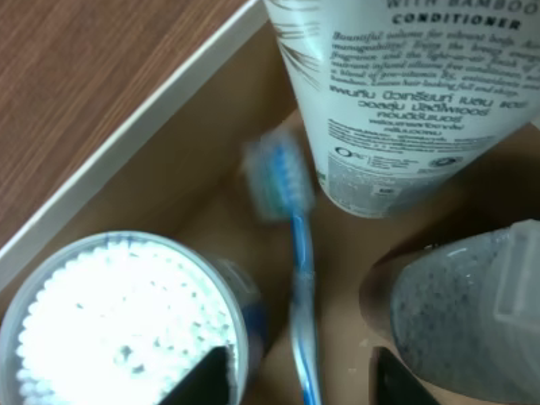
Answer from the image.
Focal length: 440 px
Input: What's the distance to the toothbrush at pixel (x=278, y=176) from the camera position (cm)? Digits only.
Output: 21.8
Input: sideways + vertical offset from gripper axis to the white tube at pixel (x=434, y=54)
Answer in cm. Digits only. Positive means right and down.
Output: [2.2, -6.4]
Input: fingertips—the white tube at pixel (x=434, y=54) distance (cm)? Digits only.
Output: 6.8
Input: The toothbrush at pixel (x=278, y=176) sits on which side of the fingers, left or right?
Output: left
